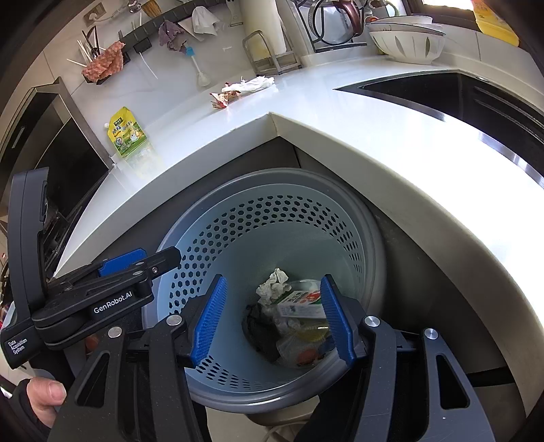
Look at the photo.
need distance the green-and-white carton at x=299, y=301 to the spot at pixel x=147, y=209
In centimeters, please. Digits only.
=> 27.9
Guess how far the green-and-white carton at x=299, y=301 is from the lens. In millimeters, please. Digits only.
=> 338
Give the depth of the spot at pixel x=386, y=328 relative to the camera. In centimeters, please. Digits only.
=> 6.7
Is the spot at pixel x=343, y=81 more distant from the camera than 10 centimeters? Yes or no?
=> Yes
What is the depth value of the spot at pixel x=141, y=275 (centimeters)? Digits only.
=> 10.6
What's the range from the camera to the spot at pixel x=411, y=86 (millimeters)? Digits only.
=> 226
